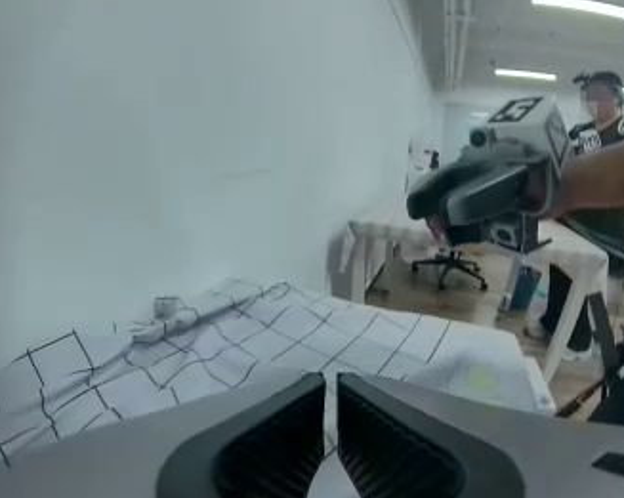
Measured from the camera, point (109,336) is 35 centimeters away.
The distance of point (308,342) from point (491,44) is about 571 centimeters.
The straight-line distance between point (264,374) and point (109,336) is 22 centimeters.
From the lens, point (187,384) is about 34 centimeters away.
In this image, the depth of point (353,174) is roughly 139 centimeters.
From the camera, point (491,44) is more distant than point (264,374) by 332 centimeters.
